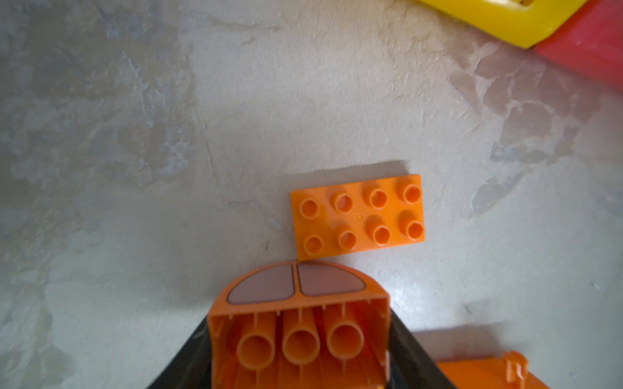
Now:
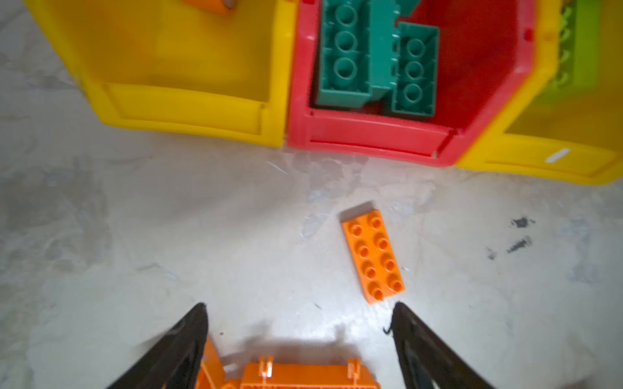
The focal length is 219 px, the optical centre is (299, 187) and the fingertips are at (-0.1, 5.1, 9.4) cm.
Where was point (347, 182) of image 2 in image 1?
[553, 143]
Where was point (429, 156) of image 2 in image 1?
out of view
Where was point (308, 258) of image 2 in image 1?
[473, 242]
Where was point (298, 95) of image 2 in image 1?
out of view
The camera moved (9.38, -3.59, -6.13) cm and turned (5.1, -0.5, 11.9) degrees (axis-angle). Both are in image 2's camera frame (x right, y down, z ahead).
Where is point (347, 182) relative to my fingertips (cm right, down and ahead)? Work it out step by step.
Match in image 1: (553, 143)
Lens distortion: small
Corrected for the turn = (553, 143) rotated by (-5.1, 0.5, -11.9) degrees = (539, 112)
Shift in x = 539 - 347 = 192 px
Pixels from centre = 539 - 299 = 240 px
Depth = (focal length × move right - pixels from centre × move ahead) / shift = (219 × 9.38 - 240 × (-6.13)) / 192 = (2054.22 - (-1471.2)) / 192 = 3525.42 / 192 = 18.4 cm
Right of the camera = (x - centre x) × depth / focal length = (347 - 299) × 18.4 / 219 = 4.0 cm
Down from the camera = (y - centre y) × depth / focal length = (182 - 187) × 18.4 / 219 = -0.4 cm
Offset = (right, down, depth) - fingertips = (4.0, -0.4, 18.4) - (-0.1, 5.1, 9.4) = (4.1, -5.5, 9.0) cm
If I closed now, would that point be between the fingertips? no
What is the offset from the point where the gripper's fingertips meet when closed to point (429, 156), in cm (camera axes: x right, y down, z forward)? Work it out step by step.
Match in image 1: out of view, so can't triangulate
Estimated depth ≈ 15.2 cm
Right of the camera = (x - centre x) × depth / focal length = (429 - 299) × 15.2 / 219 = 9.0 cm
Down from the camera = (y - centre y) × depth / focal length = (156 - 187) × 15.2 / 219 = -2.2 cm
Offset = (right, down, depth) - fingertips = (9.0, -2.2, 15.2) - (-0.1, 5.1, 9.4) = (9.1, -7.3, 5.8) cm
If I closed now, would that point be between the fingertips? no
